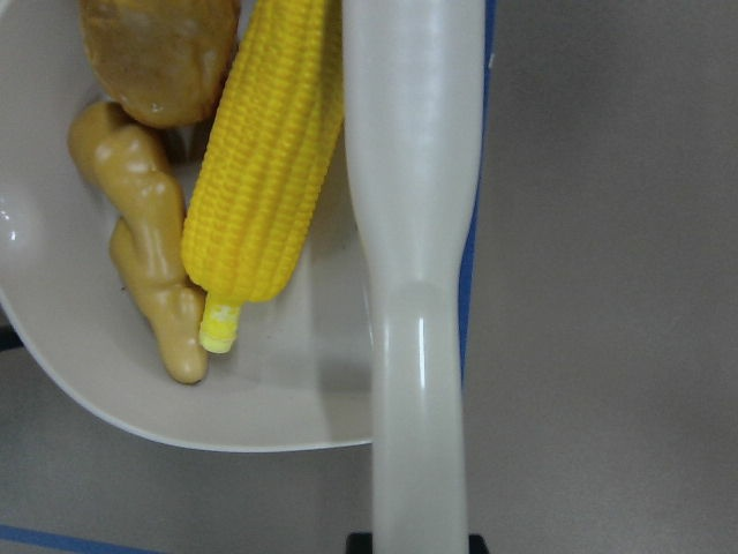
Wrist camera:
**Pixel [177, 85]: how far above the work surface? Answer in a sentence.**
It's 5.3cm up.

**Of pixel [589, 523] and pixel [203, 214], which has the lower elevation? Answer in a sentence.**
Pixel [589, 523] is lower.

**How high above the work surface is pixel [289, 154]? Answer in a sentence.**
Its height is 5.2cm.

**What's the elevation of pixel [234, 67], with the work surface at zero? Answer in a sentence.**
Its height is 4.8cm.

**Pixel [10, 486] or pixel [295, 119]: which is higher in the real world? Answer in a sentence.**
It's pixel [295, 119].

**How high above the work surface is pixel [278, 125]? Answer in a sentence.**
It's 5.5cm up.

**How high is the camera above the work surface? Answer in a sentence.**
It's 24.9cm up.

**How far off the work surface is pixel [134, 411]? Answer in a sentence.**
Its height is 4.8cm.

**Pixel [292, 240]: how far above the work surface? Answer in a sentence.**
Its height is 4.0cm.

